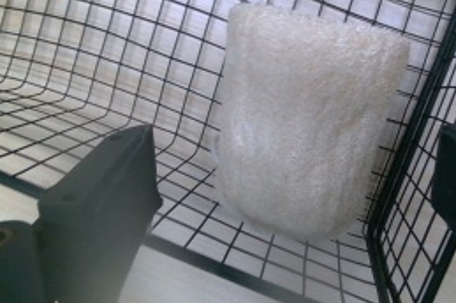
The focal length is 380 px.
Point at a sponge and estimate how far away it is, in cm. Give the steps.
Position in the image: (310, 74)
Opposite edges: (279, 233), (322, 18)
Apparent size = sqrt((322 - 279)^2 + (233 - 18)^2) = 219 px
Real size: about 7.1 cm
Distance from the camera = focal length * real size / apparent size = 380 * 7.1 / 219 = 12.3 cm
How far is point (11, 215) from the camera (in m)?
0.23
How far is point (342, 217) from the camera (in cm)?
13.2
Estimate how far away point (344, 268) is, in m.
0.19
